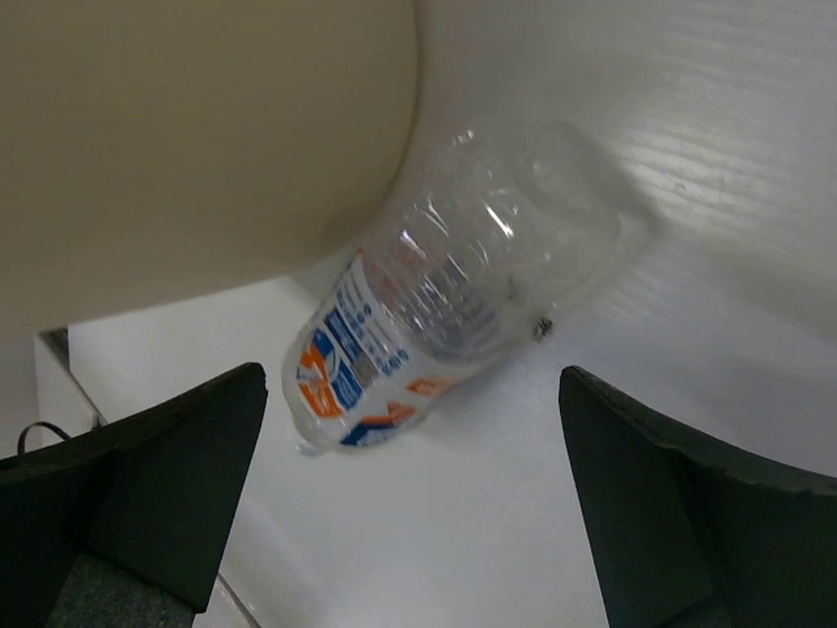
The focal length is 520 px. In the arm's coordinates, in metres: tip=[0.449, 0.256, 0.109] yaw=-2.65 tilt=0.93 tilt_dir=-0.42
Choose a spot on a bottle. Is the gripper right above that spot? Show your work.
Bottle: pixel (492, 232)
Going straight down, the gripper lands at: (550, 326)
Gap right in the image ≈ -0.020 m
Gap up in the image ≈ 0.038 m
Image right, in the arm's axes = (cos(yaw), sin(yaw)) = (cos(-2.65), sin(-2.65)) = (-0.882, -0.472)
Image up, in the arm's axes = (-sin(yaw), cos(yaw)) = (0.472, -0.882)
Move = gap right × image right + gap up × image up = -0.020 × (-0.882, -0.472) + 0.038 × (0.472, -0.882) = (0.036, -0.024) m
Target = tip + move = (0.449, 0.256) + (0.036, -0.024) = (0.485, 0.232) m
Length of the move = √(0.036² + (-0.024)²) = 0.043 m
Lined up (within 0.02 m)? 0.043 ≥ 0.02, so no
